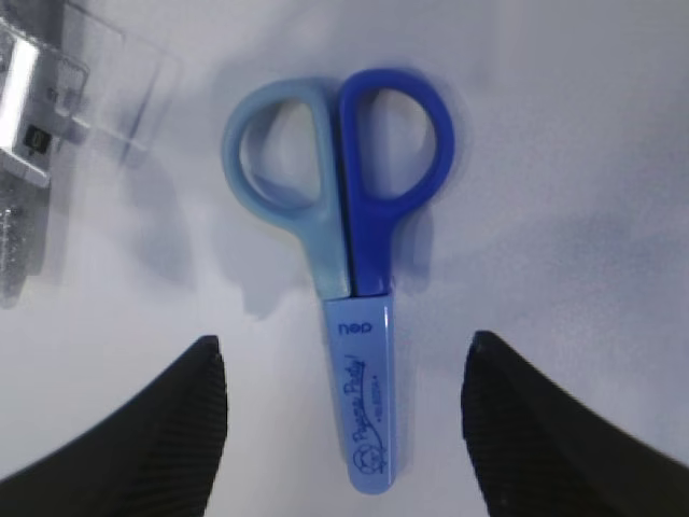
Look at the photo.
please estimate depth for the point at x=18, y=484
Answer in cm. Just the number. 6.6
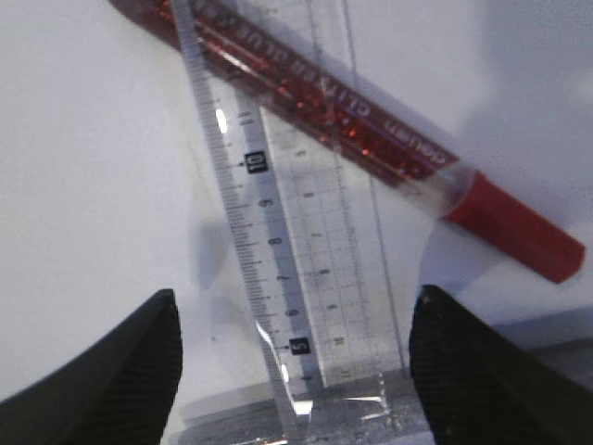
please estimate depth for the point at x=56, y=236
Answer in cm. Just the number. 13.4
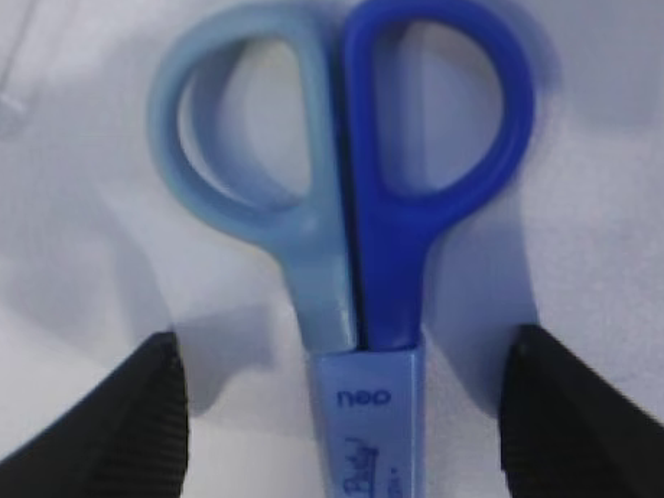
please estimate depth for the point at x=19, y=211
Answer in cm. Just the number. 11.4
